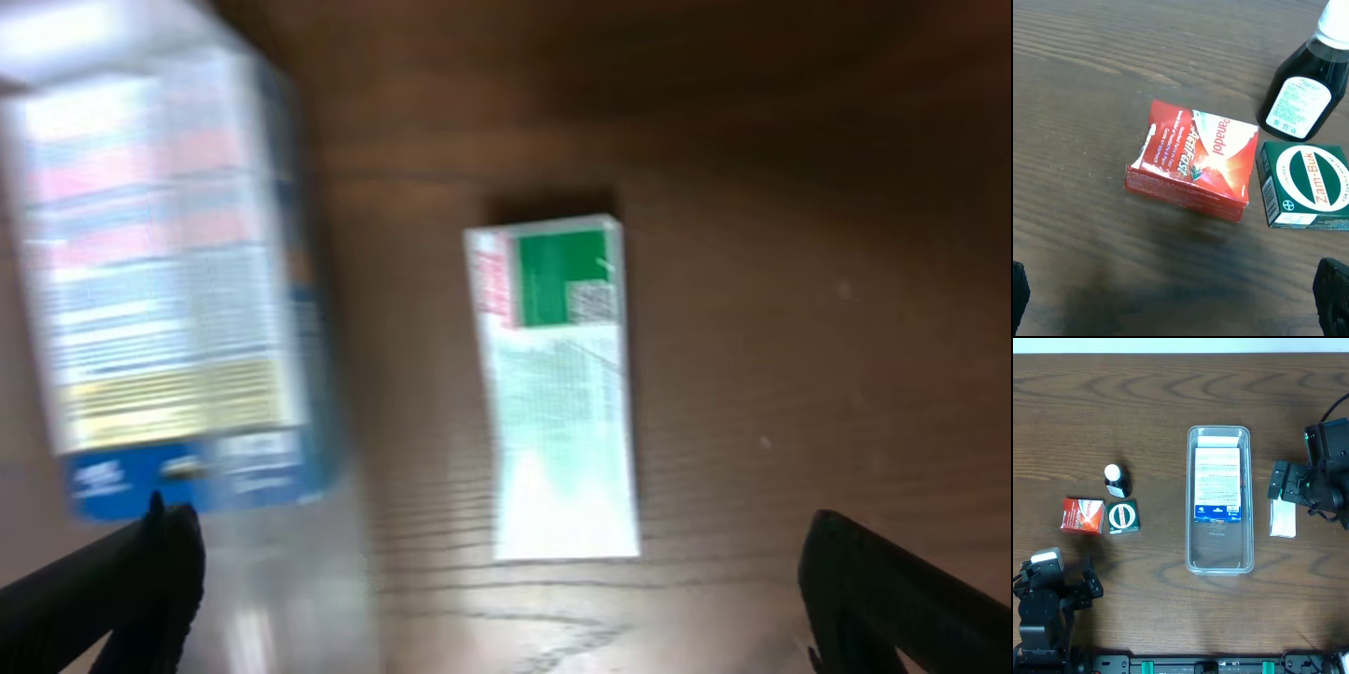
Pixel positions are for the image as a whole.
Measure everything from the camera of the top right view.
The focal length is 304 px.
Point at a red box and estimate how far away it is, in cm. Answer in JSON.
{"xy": [1195, 160], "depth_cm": 20.9}
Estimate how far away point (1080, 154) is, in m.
0.24
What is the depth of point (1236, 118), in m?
0.28
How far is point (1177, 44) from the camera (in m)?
0.34
